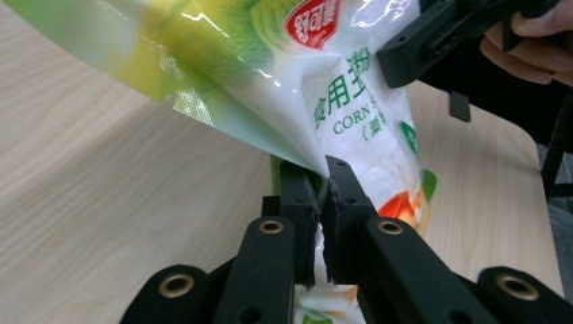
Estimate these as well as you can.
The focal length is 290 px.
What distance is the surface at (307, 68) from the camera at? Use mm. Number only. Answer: 95
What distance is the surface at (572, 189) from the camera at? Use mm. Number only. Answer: 1014
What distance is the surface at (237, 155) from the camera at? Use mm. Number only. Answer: 210
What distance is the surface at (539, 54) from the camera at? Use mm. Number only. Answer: 174
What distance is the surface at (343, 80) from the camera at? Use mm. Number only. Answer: 114
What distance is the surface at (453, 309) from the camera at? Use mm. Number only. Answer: 47
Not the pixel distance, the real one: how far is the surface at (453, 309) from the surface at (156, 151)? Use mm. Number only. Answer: 192
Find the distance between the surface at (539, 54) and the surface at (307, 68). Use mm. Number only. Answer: 169
